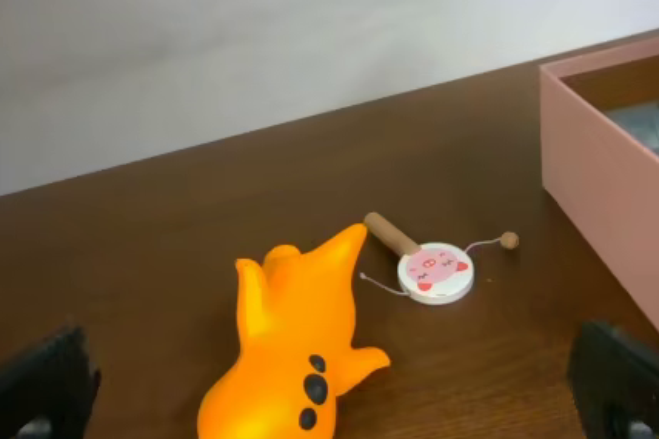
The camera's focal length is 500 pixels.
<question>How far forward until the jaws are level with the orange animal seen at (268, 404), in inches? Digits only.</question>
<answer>3.0</answer>
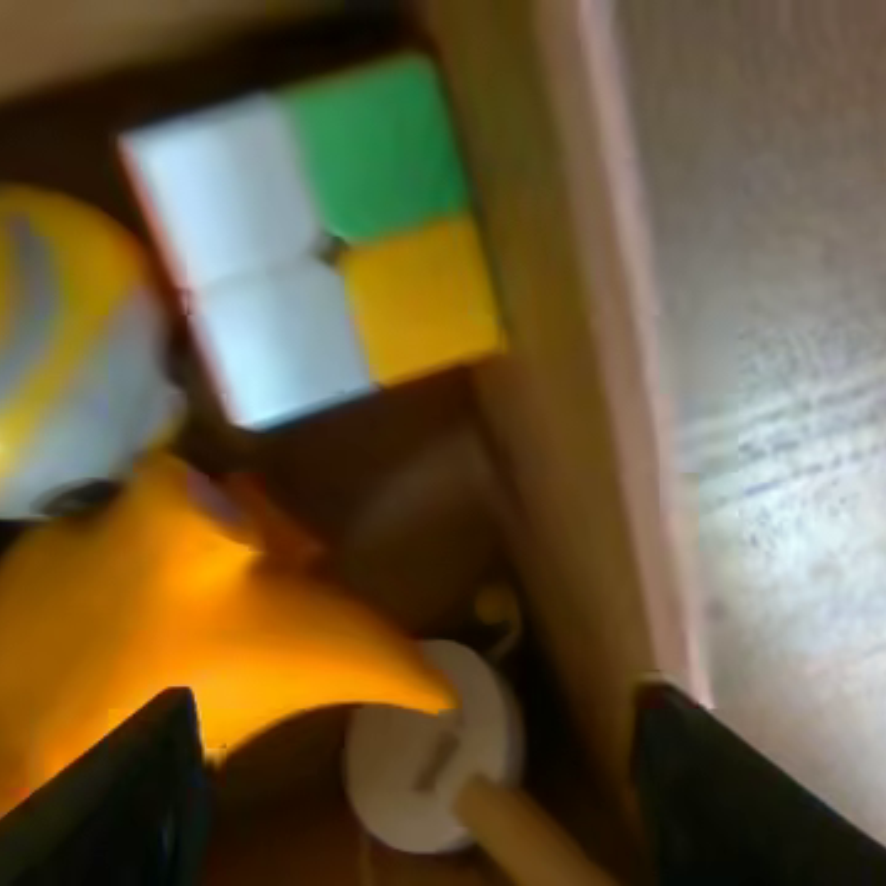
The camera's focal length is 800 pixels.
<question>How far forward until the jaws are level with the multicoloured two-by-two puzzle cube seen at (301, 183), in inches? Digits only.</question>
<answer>2.4</answer>
